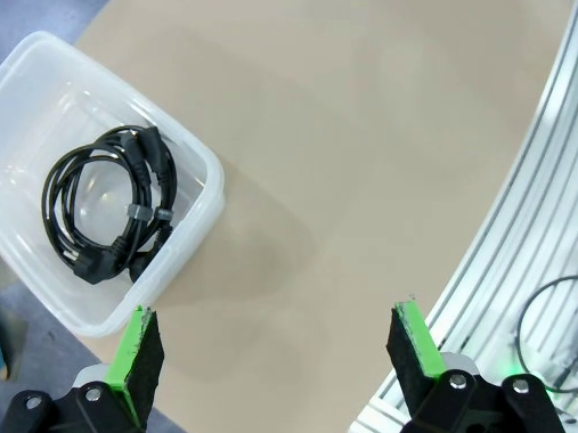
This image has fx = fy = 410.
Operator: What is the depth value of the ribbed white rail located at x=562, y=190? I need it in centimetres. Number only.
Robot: 57
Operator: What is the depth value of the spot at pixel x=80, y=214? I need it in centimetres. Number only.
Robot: 47
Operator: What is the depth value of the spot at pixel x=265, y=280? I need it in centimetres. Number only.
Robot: 44
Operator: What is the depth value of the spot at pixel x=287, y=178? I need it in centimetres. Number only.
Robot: 46
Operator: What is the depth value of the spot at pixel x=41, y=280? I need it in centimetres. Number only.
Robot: 35
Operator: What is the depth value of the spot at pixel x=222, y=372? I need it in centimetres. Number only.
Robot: 43
